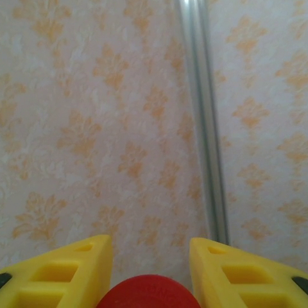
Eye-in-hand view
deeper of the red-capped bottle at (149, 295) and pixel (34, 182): pixel (34, 182)
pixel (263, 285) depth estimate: 59 mm
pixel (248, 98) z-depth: 426 mm
